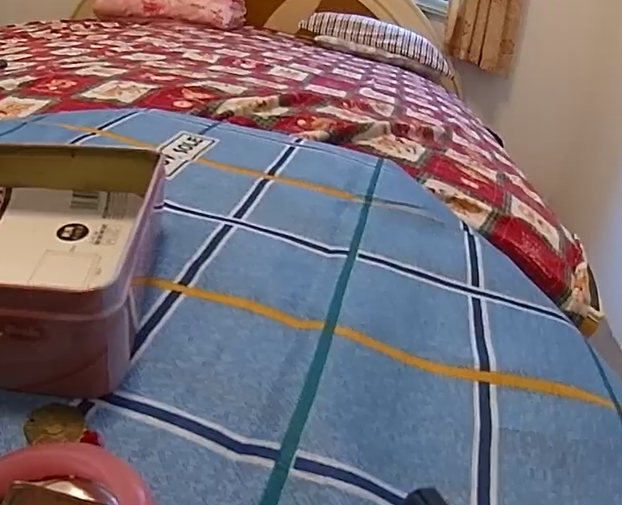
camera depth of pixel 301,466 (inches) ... 6.2
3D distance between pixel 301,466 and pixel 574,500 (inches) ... 4.6
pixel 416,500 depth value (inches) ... 3.9
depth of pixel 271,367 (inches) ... 7.8
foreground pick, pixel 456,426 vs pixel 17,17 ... pixel 456,426
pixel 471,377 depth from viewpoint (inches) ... 8.5
